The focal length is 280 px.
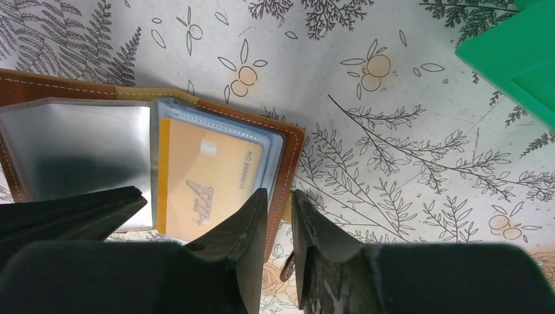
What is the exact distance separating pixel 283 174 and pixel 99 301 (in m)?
0.129

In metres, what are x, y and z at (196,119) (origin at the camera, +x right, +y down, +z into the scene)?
(-0.042, -0.020, 0.141)

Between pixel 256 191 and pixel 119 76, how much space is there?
0.100 metres

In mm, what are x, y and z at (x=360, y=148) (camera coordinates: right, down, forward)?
(41, -6, 144)

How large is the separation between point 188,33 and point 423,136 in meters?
0.123

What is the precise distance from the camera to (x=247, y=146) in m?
0.143

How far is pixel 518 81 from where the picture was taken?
8.4cm

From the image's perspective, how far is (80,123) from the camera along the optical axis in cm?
13.6

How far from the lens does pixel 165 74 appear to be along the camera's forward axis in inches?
5.81

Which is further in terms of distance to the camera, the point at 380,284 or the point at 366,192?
the point at 366,192

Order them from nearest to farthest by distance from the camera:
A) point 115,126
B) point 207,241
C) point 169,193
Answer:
point 207,241 → point 115,126 → point 169,193

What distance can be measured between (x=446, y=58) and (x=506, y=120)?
4.0 cm

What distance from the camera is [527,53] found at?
7.5 centimetres

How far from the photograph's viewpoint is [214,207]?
16.7 centimetres

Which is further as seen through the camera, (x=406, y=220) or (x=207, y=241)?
(x=406, y=220)

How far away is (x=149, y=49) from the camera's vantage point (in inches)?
5.62

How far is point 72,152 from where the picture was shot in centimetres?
14.1

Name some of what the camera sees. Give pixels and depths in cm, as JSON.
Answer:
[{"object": "bin", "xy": [523, 52], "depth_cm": 7.5}]
